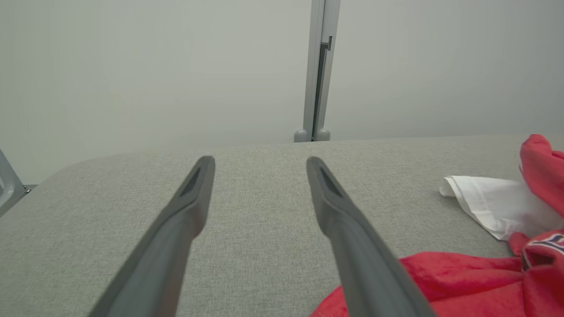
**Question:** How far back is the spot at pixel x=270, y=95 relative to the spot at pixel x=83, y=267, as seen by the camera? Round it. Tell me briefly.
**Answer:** Roughly 44 centimetres.

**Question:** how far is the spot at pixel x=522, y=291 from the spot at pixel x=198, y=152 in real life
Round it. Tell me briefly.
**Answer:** I get 40 centimetres.

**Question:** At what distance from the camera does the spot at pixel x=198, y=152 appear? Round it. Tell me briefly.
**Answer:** I'd say 40 centimetres.

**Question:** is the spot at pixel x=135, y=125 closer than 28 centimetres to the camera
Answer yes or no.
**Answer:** no

